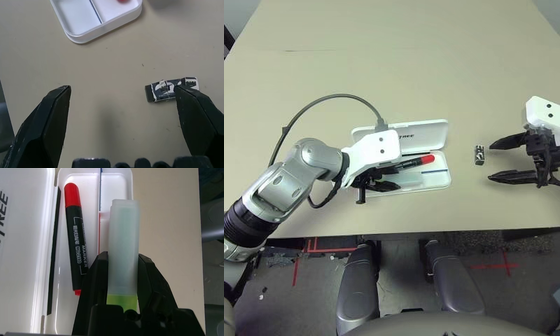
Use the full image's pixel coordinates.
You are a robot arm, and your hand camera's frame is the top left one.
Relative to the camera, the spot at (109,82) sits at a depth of 6.9 in.
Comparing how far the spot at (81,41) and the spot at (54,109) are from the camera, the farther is the spot at (81,41).
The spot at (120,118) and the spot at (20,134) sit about 4.1 in from each other.
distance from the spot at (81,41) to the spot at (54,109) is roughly 4.3 in
